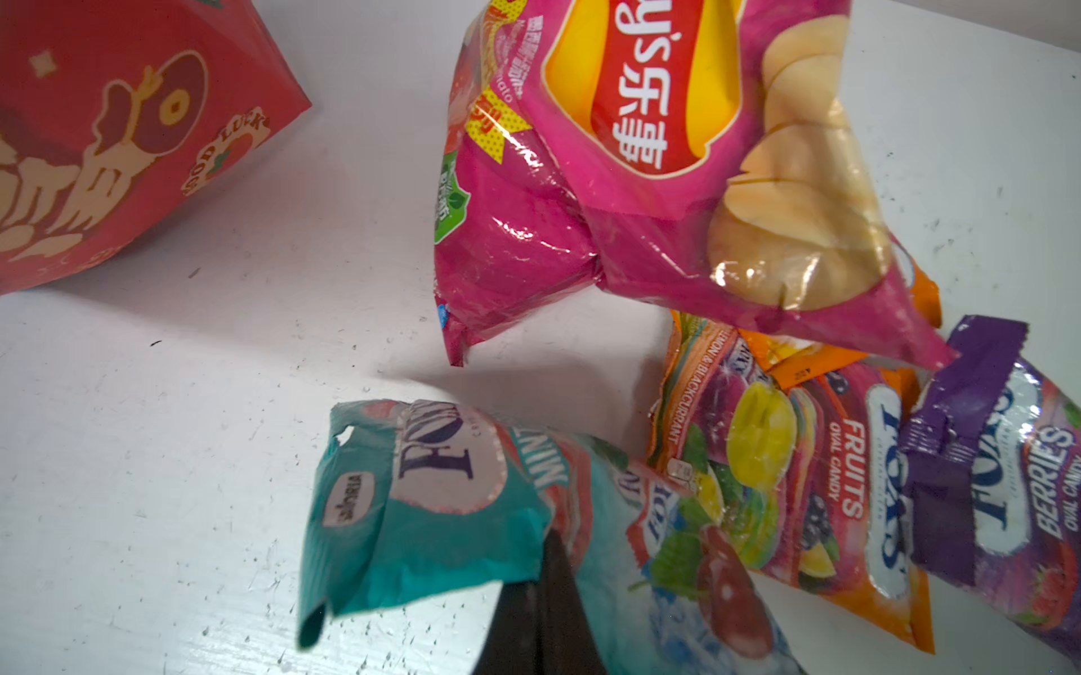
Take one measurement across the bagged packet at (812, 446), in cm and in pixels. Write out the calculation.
Real size ≈ 10.4 cm
Edge pixels: (779, 580), (832, 372)
Size in the image = √((832 − 779)² + (580 − 372)²) = 215 px
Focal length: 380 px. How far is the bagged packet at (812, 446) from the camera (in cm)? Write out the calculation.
Distance = focal length × real size ÷ size in the image = 380 × 10.4 ÷ 215 = 18.4 cm
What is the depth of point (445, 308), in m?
0.202
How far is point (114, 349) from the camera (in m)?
0.208
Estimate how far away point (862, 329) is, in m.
0.114
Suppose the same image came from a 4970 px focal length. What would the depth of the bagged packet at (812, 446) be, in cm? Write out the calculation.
Distance = focal length × real size ÷ size in the image = 4970 × 10.4 ÷ 215 = 240.4 cm
